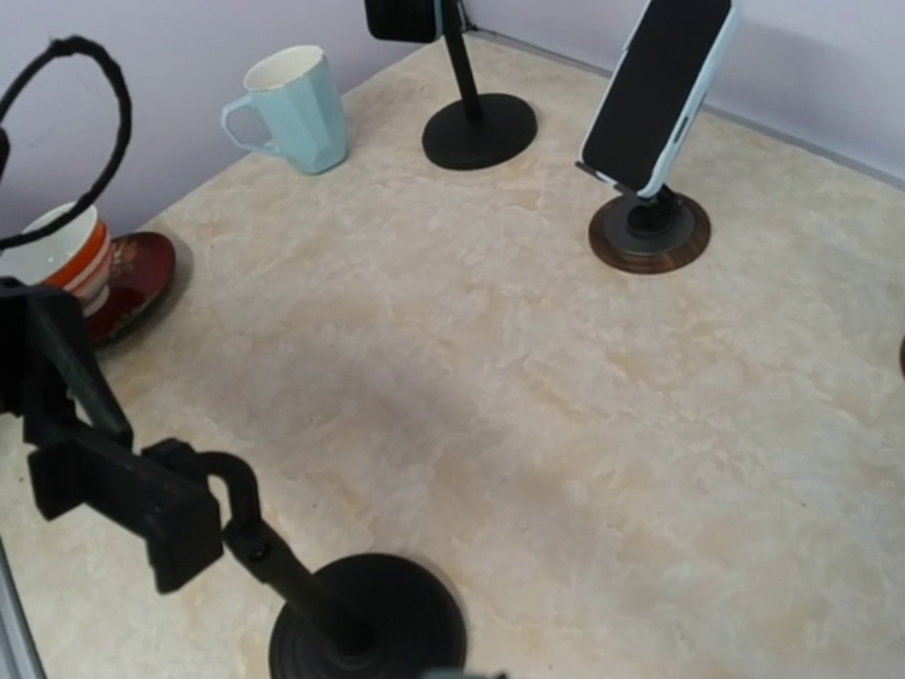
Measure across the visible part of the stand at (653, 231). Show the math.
Physical span ~ 9.4 cm
Edge pixels: (590, 244), (709, 221)
Apparent span = sqrt((709 - 590)**2 + (244 - 221)**2) = 121 px
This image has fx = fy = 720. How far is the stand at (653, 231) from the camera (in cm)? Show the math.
Depth = focal length * physical span / apparent span = 720 * 9.4 / 121 = 55.9 cm
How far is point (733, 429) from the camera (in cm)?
41.8
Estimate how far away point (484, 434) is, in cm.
46.2
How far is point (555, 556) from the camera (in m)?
0.395
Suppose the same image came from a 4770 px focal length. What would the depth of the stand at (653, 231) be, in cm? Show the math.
Depth = focal length * physical span / apparent span = 4770 * 9.4 / 121 = 370.6 cm
